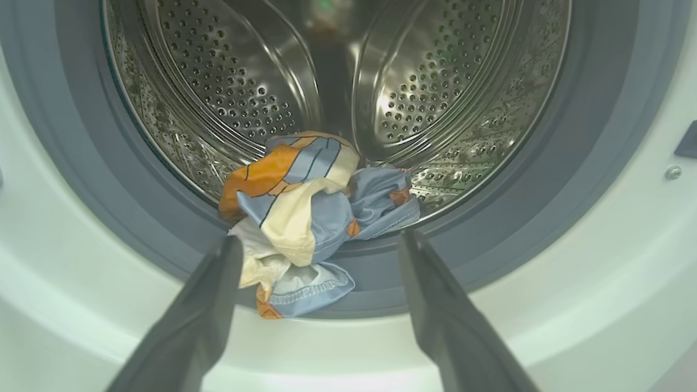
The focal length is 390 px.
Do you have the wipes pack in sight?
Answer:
No.
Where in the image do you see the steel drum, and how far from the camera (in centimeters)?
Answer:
column 332, row 53, 54.0 centimeters
